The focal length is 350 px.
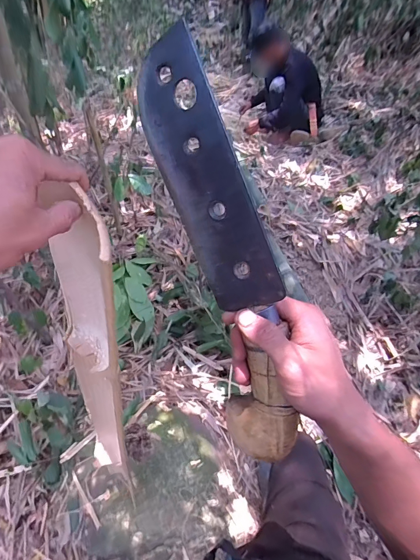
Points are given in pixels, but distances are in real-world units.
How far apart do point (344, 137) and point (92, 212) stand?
257.7cm

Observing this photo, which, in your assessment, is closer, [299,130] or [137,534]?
[137,534]

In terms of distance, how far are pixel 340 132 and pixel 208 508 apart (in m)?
2.453

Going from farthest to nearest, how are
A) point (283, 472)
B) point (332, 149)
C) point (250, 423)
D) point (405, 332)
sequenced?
point (332, 149), point (405, 332), point (283, 472), point (250, 423)

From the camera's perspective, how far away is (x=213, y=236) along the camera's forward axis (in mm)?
290

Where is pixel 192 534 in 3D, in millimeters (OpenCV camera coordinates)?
(-48, 722, 987)

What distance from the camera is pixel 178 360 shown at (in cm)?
144.5

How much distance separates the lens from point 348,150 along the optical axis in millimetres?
2450

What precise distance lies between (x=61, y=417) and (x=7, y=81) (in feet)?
4.703

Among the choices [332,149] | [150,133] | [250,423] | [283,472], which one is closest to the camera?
[150,133]

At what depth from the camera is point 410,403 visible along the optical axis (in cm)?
133.8

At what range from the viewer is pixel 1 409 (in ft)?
4.565

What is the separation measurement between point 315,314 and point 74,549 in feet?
4.229

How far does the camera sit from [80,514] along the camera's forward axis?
42.44 inches

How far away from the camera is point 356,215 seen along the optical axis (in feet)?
6.722

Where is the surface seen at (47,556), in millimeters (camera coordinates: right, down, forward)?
(-545, 928, 1170)

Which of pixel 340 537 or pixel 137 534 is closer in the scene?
pixel 340 537

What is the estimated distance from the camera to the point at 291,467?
715 mm

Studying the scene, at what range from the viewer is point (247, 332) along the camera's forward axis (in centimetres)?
27.4

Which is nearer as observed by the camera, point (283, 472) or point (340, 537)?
point (340, 537)

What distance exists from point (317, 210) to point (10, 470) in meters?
1.954

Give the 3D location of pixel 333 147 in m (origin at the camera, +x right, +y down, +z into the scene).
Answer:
(0.889, -0.955, 2.507)

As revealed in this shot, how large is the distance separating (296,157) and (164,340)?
1.749m
